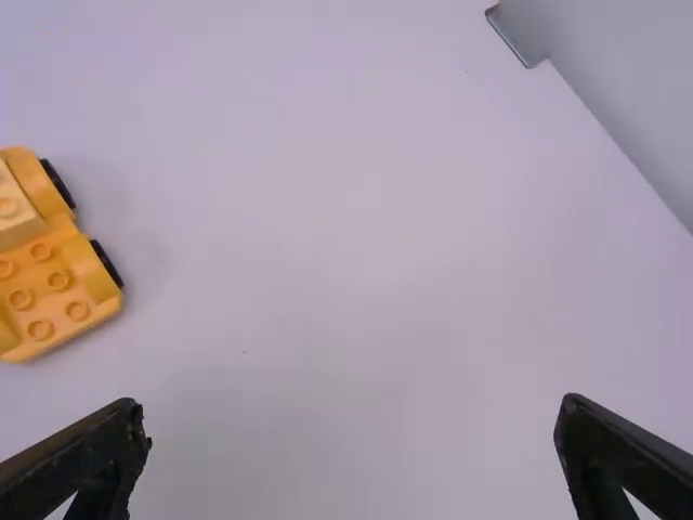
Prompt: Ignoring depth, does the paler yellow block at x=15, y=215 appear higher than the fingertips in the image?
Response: Yes.

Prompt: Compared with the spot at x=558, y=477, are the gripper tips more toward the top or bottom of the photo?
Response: Top.

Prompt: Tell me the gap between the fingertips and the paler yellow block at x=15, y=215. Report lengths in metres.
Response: Roughly 0.17m.

